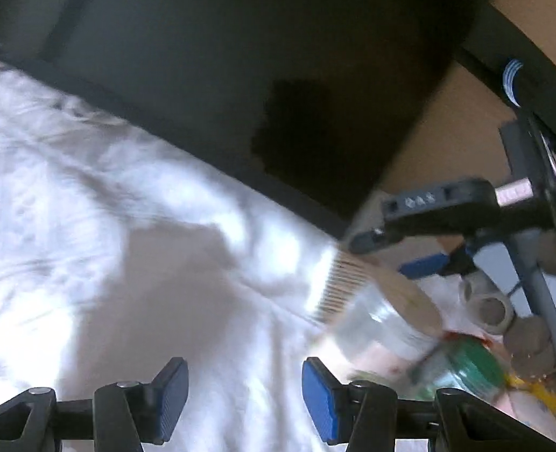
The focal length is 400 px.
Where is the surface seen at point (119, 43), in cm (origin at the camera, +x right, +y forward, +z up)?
(-13.0, 30.2, 15.8)

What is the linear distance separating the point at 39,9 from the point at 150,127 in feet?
0.533

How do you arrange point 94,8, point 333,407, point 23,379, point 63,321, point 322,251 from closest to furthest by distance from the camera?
point 333,407 → point 23,379 → point 63,321 → point 94,8 → point 322,251

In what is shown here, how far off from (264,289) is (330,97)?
0.183 meters

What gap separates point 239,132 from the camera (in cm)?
32.9

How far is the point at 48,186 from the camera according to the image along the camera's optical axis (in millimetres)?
252

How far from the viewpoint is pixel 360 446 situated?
73mm

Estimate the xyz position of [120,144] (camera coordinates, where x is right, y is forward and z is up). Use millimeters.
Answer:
(-153, 373, 83)

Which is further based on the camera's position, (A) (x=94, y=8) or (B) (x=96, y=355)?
(A) (x=94, y=8)

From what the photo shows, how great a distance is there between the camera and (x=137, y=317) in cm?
25.1

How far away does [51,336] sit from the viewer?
0.186m

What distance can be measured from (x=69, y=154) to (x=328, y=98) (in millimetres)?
231

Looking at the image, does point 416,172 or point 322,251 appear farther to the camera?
point 416,172

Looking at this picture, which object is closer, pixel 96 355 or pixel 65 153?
pixel 96 355

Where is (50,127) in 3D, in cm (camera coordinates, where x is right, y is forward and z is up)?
(-20.8, 32.8, 9.7)

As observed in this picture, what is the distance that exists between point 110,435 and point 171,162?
0.346m

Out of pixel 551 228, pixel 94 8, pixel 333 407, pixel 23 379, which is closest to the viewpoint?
pixel 333 407

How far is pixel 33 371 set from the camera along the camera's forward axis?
0.171 metres

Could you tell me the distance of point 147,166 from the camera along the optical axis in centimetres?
38.5

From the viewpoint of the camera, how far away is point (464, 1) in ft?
0.907

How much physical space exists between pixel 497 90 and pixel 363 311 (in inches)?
12.92

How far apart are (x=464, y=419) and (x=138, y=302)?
220 millimetres

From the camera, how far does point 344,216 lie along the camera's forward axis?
34.8 cm
